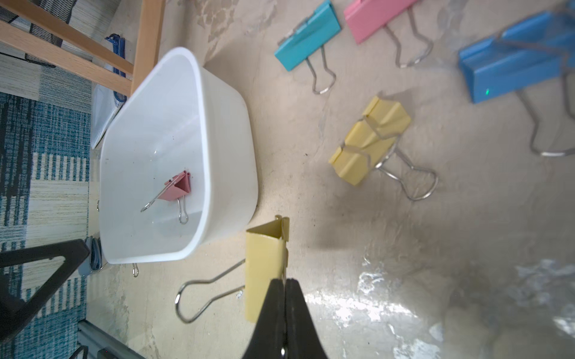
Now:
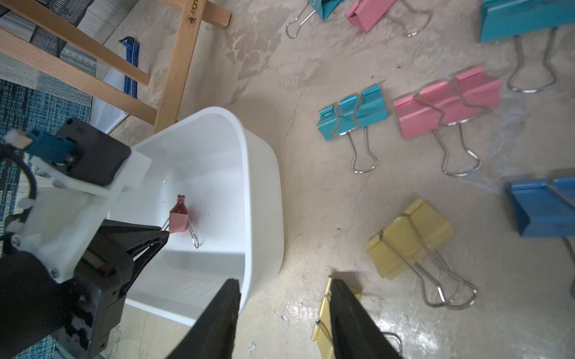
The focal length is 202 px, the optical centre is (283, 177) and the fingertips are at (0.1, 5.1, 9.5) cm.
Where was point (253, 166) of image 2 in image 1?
[211, 95]
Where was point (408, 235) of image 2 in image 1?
[368, 137]
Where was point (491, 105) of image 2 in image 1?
out of view
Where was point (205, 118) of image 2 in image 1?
[168, 65]
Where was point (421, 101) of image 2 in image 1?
out of view
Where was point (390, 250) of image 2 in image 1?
[353, 157]
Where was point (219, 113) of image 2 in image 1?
[178, 54]
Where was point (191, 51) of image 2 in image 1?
[159, 14]
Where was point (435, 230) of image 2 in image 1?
[392, 125]
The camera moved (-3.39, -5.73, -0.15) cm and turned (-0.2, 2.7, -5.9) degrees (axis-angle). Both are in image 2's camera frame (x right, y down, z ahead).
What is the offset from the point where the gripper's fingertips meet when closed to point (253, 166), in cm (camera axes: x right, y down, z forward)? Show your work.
Same point in image 1: (211, 95)
Lens distortion: small
Corrected for the turn = (211, 95) rotated by (0.2, -2.7, 5.9) degrees = (209, 85)
Parallax in y = 85 - 166 = -81 px
Pixels from centre = 85 - 177 = -92 px
Depth = (focal length × move down - pixels from centre × move ahead) / parallax = (202 × (-5.73) - (-92) × (-0.15)) / (-81) = (-1157.46 - 13.8) / (-81) = -1171.26 / (-81) = 14.5 cm
Right of the camera = (x - centre x) × depth / focal length = (253 - 283) × 14.5 / 202 = -2.2 cm
Down from the camera = (y - centre y) × depth / focal length = (166 - 177) × 14.5 / 202 = -0.8 cm
Offset = (right, down, depth) - fingertips = (-2.2, -0.8, 14.5) - (0.1, 5.1, 9.5) = (-2.3, -5.9, 5.0) cm
Between the fingers? no
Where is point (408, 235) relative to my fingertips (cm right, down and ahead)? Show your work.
Same point in image 1: (368, 137)
Lens distortion: small
Corrected for the turn = (368, 137) rotated by (0.2, -2.7, 5.9) degrees = (361, 145)
Parallax in y = 145 - 235 = -90 px
Pixels from centre = 145 - 177 = -32 px
Depth = (focal length × move down - pixels from centre × move ahead) / parallax = (202 × (-5.73) - (-32) × (-0.15)) / (-90) = (-1157.46 - 4.8) / (-90) = -1162.26 / (-90) = 12.9 cm
Right of the camera ≈ 8.0 cm
Down from the camera ≈ 3.4 cm
Offset = (right, down, depth) - fingertips = (8.0, 3.4, 12.9) - (0.1, 5.1, 9.5) = (7.9, -1.7, 3.4) cm
Between the fingers? no
